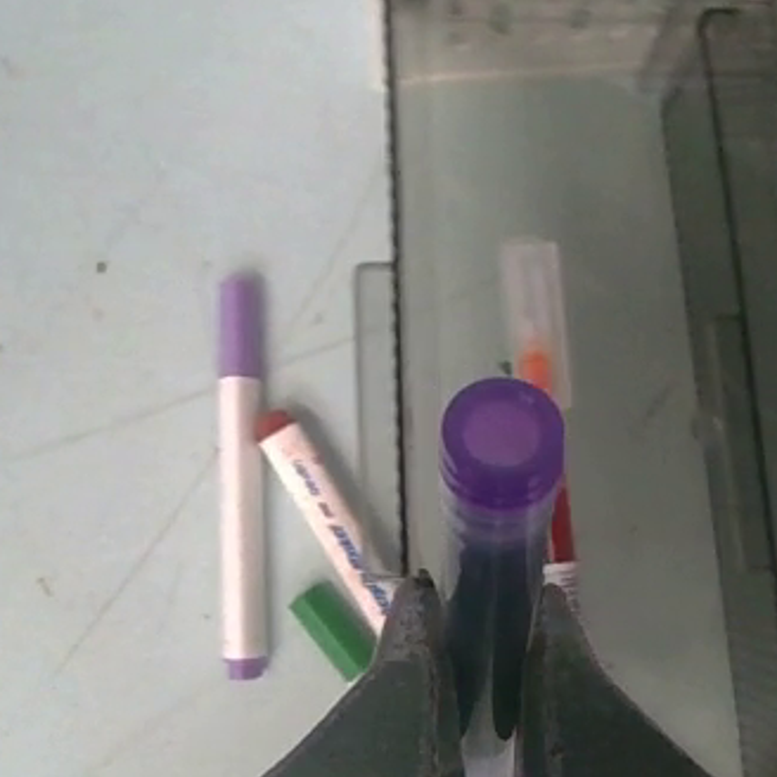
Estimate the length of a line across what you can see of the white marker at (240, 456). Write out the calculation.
Actual span: about 12.4 cm
Edges: (238, 275), (244, 678)
Span in the image = sqrt((244 - 238)^2 + (678 - 275)^2) = 403 px
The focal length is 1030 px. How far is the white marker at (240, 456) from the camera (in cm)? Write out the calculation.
Depth = focal length * actual span / span in the image = 1030 * 12.4 / 403 = 31.7 cm
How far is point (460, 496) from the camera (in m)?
0.096
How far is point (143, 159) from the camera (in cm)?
32.3
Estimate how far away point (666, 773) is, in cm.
8.0
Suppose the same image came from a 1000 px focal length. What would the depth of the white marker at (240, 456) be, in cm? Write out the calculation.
Depth = focal length * actual span / span in the image = 1000 * 12.4 / 403 = 30.8 cm
